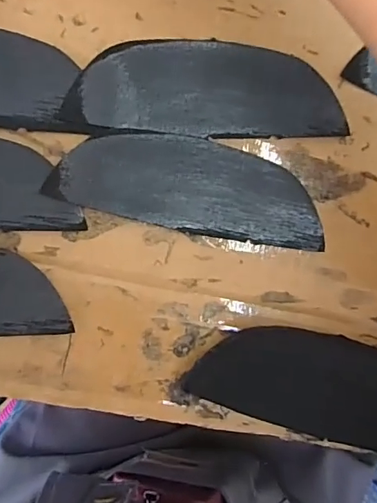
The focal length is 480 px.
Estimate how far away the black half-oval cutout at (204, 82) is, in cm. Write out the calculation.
Edges: (63, 110), (342, 110)
Actual size ≈ 14.2 cm
Size in pixels = 342 − 63 = 279 px
Depth = focal length × actual size / size in pixels = 480 × 14.2 / 279 = 24.4 cm
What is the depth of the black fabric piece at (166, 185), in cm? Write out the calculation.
Edges: (53, 171), (324, 234)
Actual size ≈ 14.2 cm
Size in pixels = √((324 − 53)² + (234 − 171)²) = 278 px
Depth = focal length × actual size / size in pixels = 480 × 14.2 / 278 = 24.5 cm
